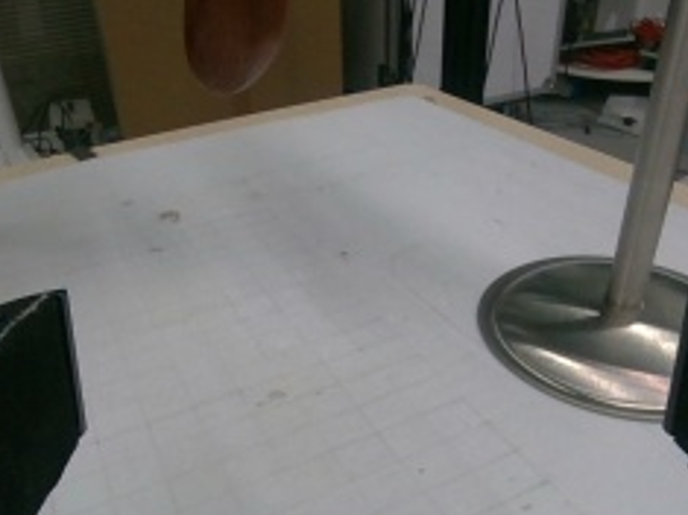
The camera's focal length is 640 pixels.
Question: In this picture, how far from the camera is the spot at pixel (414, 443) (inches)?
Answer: 11.1 in

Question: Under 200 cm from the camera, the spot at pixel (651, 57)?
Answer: No

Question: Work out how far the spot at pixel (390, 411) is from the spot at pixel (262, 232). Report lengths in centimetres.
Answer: 21.5 cm

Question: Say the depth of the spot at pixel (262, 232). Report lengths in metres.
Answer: 0.478 m

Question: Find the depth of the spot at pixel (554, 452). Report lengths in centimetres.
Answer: 27.6 cm

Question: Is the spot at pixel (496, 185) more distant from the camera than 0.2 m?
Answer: Yes

